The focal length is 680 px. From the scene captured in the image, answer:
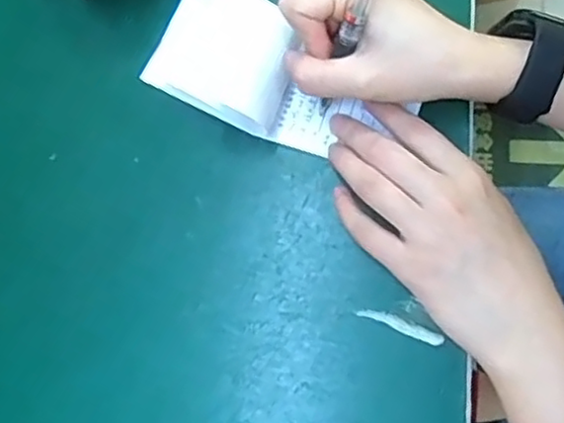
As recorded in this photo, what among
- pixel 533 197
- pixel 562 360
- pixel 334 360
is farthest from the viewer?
pixel 533 197

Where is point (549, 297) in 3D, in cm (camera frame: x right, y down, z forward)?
(14.1, 4.5, 35.7)

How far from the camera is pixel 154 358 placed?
0.398 metres

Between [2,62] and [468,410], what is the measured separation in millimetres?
353

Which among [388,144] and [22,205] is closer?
[388,144]

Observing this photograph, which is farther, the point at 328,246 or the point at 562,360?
the point at 328,246

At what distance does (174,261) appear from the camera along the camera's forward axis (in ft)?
1.331

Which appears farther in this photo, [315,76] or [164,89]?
[164,89]

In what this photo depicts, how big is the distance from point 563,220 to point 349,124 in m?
0.226

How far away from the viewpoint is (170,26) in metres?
0.423

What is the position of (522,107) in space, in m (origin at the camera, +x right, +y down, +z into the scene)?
(0.137, -0.059, 0.375)

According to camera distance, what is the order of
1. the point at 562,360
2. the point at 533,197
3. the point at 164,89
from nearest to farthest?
the point at 562,360 < the point at 164,89 < the point at 533,197

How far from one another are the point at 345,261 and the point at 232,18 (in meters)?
0.158

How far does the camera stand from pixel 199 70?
412mm

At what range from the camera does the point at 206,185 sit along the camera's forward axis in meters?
0.413

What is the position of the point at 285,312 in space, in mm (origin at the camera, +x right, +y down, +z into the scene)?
(3, 56, 391)

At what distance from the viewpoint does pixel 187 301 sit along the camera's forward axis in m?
0.400

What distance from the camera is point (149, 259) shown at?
0.409 metres

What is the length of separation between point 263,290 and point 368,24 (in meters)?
0.160

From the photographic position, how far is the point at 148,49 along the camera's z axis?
0.435 metres

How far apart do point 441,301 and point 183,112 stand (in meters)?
0.192

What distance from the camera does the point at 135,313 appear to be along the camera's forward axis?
40.5 centimetres

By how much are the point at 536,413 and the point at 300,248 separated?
0.150 meters
